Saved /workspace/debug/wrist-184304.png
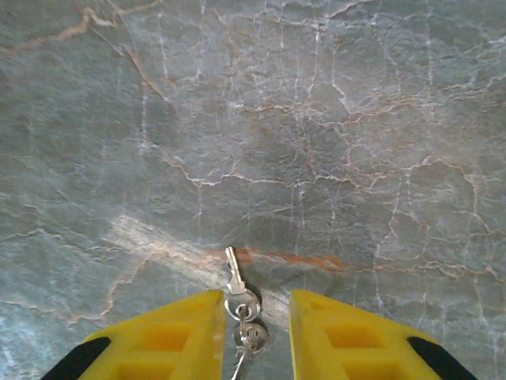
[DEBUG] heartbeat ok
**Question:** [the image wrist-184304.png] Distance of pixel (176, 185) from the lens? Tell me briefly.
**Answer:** Measured from the camera, pixel (176, 185) is 12.1 cm away.

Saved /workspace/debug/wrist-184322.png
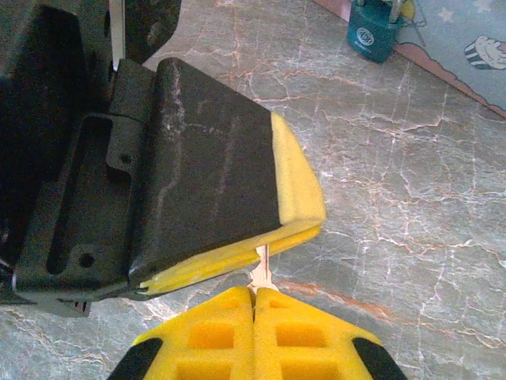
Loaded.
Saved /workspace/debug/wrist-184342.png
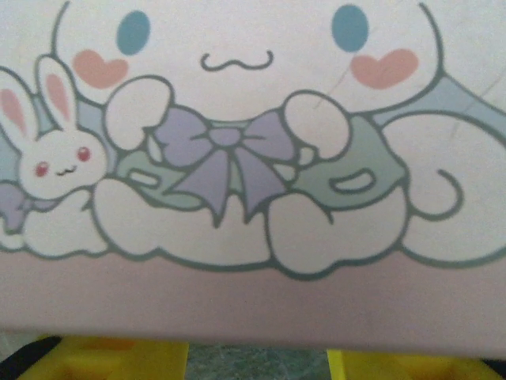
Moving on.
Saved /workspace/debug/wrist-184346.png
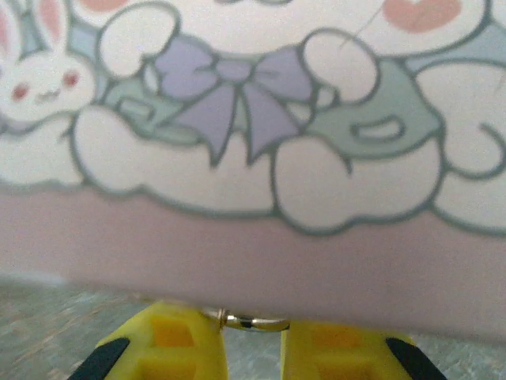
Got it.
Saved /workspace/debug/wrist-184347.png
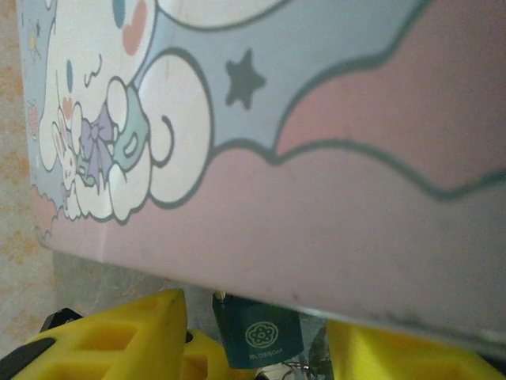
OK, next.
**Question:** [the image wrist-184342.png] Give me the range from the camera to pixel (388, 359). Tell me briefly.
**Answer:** Looking through the camera, pixel (388, 359) is about 5.6 cm away.

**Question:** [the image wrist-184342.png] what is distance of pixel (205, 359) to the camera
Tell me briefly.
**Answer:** The distance between the lens and pixel (205, 359) is 10.5 cm.

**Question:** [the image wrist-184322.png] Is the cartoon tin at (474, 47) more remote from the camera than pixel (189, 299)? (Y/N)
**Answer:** N

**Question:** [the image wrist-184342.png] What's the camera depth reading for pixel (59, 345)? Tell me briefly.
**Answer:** The camera is separated from pixel (59, 345) by 6.1 cm.

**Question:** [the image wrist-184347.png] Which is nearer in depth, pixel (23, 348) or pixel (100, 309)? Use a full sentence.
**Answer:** Of the two, pixel (23, 348) and pixel (100, 309), the one nearest the camera is pixel (23, 348).

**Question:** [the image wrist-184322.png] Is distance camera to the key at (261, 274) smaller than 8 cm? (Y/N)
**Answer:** N

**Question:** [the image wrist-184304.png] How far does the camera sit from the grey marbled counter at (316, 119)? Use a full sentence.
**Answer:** The depth of the grey marbled counter at (316, 119) is 10.9 cm.

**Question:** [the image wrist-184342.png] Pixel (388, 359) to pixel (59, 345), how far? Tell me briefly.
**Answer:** The straight-line distance between pixel (388, 359) and pixel (59, 345) is 6.4 cm.

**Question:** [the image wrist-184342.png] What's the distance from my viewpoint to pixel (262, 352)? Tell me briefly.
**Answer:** The distance from the camera to pixel (262, 352) is 10.4 cm.

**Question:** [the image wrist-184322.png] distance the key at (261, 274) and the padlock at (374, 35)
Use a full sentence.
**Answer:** Between the key at (261, 274) and the padlock at (374, 35), the distance is 12.7 cm.

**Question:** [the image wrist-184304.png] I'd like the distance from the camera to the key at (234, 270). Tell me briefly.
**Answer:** The depth of the key at (234, 270) is 12.0 cm.

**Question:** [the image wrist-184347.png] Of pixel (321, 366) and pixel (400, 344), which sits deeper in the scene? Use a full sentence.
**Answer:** In terms of distance to the camera, between pixel (321, 366) and pixel (400, 344) the larger belongs to pixel (321, 366).

